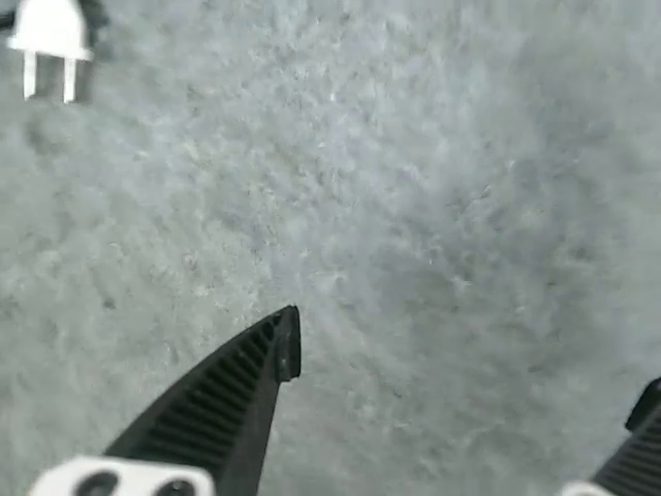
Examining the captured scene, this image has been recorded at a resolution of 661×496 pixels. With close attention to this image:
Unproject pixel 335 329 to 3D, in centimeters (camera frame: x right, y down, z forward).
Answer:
(-0.2, 3.4, 19.5)

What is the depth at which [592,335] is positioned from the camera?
8.35 inches

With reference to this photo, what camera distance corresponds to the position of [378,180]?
191mm

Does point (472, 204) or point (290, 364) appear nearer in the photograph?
point (290, 364)

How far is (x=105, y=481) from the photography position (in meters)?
0.071

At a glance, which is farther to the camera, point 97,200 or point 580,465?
point 580,465

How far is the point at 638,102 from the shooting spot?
0.205 m

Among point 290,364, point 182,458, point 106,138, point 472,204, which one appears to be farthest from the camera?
point 472,204

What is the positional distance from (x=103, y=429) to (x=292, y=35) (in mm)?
172

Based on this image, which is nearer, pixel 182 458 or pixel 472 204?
pixel 182 458

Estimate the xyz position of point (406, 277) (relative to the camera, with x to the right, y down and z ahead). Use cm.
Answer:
(2.8, 1.2, 19.7)

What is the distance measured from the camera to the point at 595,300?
0.210 metres

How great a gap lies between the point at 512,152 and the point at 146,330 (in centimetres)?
16.7

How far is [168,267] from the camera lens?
183mm

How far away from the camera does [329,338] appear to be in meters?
0.195

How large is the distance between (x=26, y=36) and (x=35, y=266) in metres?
0.084

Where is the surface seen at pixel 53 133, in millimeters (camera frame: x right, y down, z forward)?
(-106, -42, 172)

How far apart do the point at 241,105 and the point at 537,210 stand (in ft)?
0.432

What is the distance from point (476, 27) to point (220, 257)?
14.0 cm

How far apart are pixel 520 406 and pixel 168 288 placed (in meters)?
0.160

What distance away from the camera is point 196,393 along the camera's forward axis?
9.3 cm

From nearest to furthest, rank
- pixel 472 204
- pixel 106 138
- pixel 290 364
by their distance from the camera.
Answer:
pixel 290 364 < pixel 106 138 < pixel 472 204

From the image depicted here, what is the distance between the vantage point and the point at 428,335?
0.201 m
